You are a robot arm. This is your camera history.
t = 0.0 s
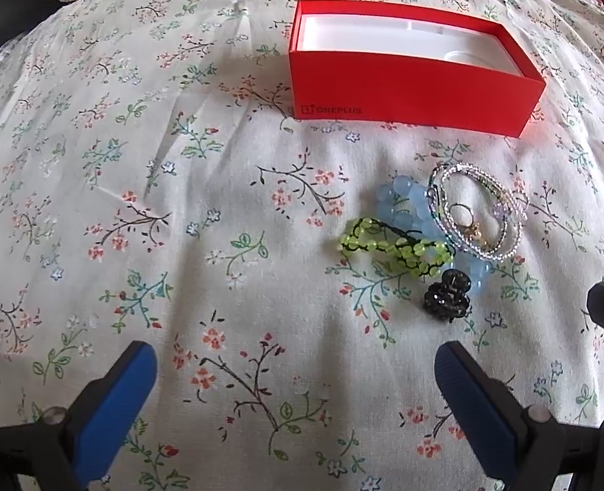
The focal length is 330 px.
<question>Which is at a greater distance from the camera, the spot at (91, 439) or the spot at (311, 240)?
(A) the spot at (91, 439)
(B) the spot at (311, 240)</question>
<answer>B</answer>
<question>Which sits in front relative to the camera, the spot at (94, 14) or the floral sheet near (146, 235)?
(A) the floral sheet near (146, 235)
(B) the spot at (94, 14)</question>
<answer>A</answer>
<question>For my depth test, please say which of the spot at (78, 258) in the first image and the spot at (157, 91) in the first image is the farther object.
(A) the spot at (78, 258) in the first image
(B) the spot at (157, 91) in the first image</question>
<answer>B</answer>
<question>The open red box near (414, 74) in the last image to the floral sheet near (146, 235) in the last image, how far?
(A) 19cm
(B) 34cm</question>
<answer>A</answer>
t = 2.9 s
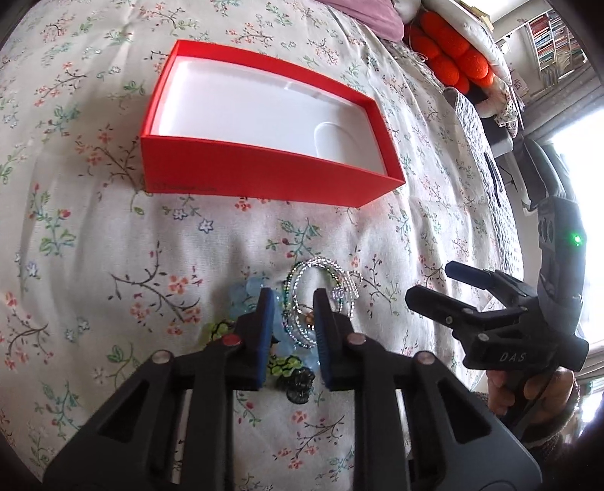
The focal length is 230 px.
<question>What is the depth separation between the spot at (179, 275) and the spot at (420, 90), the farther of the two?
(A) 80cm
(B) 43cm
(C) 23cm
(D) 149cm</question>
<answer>C</answer>
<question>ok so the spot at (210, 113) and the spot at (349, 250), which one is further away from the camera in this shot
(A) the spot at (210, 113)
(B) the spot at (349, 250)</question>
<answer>B</answer>
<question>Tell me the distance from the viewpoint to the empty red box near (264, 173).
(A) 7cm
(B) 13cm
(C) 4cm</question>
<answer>B</answer>
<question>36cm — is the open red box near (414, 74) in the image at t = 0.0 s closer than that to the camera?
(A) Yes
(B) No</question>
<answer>A</answer>
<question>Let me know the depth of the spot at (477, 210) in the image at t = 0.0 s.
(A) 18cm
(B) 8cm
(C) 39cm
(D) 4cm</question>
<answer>A</answer>
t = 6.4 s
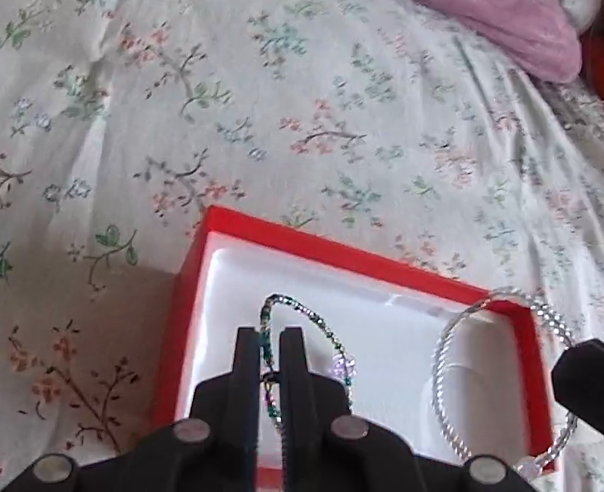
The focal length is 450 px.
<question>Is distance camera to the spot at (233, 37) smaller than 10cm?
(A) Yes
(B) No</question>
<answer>B</answer>
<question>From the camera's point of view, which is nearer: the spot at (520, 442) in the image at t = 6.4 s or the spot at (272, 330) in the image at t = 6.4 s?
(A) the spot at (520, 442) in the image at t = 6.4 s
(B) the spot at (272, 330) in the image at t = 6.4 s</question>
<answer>B</answer>
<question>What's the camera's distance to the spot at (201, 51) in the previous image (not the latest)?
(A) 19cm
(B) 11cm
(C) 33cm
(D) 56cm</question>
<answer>B</answer>
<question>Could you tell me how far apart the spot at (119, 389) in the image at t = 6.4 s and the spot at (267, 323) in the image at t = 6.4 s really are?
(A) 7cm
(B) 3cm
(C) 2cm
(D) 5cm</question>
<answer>A</answer>
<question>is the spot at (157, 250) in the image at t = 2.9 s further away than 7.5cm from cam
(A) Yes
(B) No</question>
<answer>A</answer>
